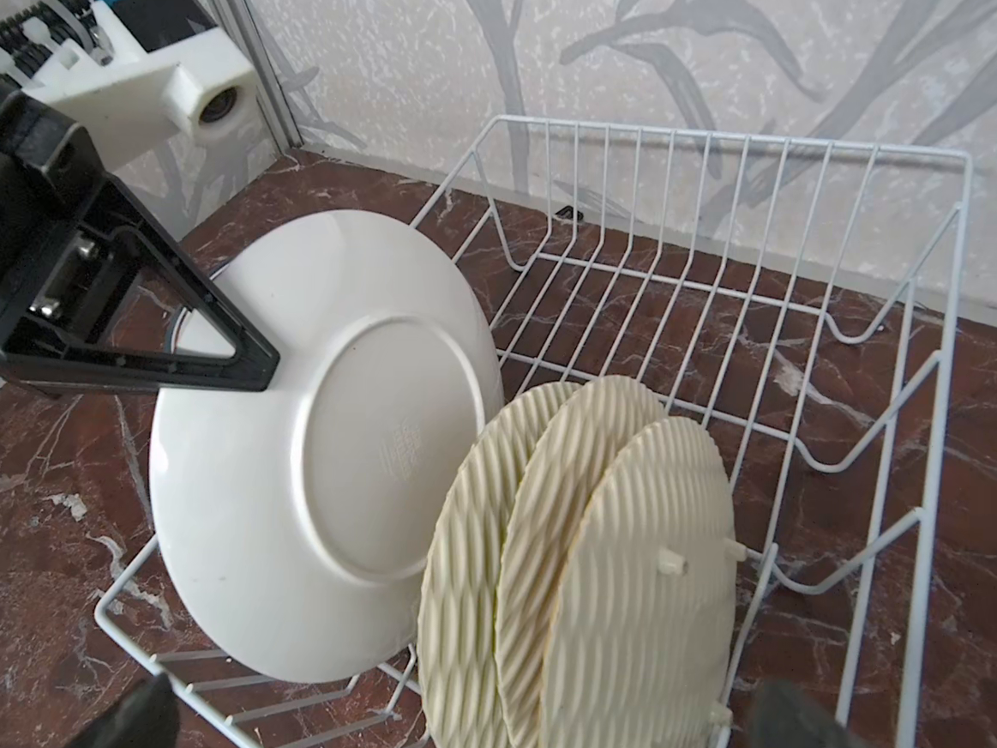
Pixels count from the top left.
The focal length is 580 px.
remaining fingertip advance to the white plate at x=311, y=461?
(1) 12.2 cm
(2) 2.7 cm
(3) 5.7 cm
1
Does the white plate lie left or right of the jaws?
(1) right
(2) left
2
